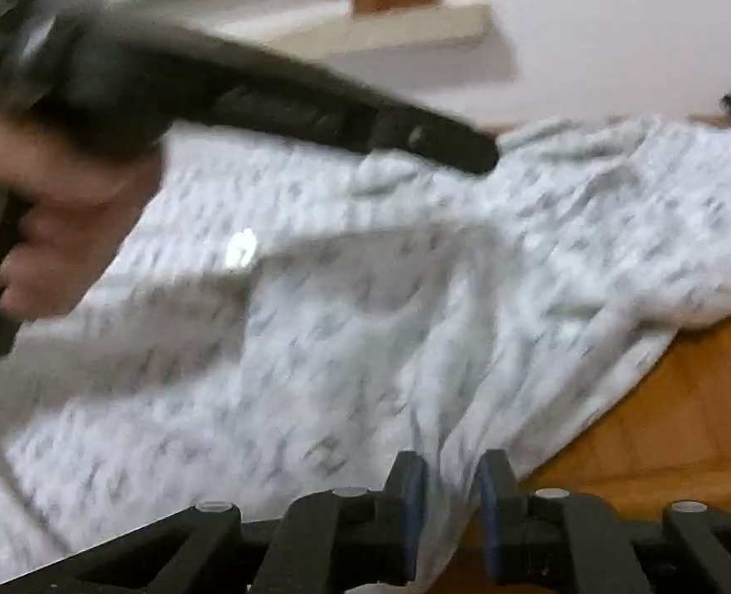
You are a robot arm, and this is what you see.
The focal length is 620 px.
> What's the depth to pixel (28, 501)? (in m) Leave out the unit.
0.204
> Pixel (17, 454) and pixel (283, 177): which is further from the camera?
pixel (283, 177)
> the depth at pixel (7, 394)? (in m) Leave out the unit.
0.256
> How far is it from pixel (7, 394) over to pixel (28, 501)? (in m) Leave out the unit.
0.073
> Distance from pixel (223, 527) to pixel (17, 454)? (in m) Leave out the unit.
0.195
